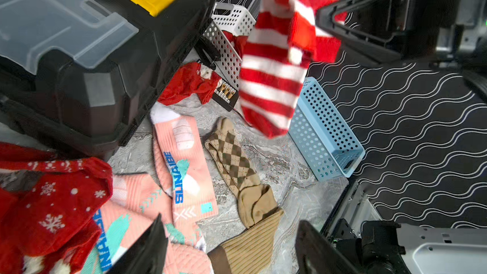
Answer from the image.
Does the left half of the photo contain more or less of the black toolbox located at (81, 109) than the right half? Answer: More
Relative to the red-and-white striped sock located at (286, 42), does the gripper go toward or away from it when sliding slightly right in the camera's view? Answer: Toward
